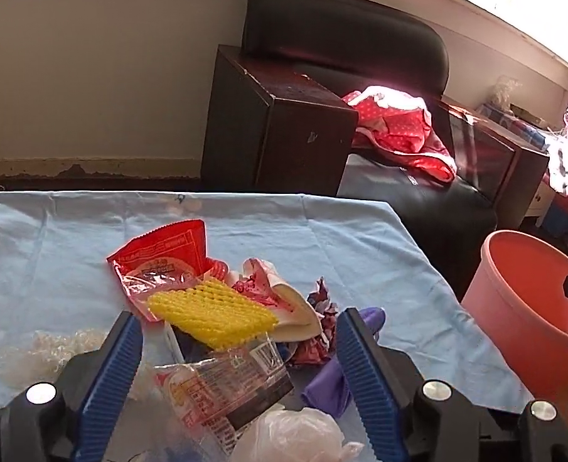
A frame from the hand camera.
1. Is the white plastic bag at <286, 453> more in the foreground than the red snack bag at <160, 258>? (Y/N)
Y
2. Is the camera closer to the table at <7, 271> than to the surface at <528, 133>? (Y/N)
Y
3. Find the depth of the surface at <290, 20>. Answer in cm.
108.9 cm
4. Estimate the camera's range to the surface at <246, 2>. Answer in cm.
115.6 cm
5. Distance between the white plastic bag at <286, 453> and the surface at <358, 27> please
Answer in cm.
130.1 cm
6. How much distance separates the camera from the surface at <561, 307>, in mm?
458 mm
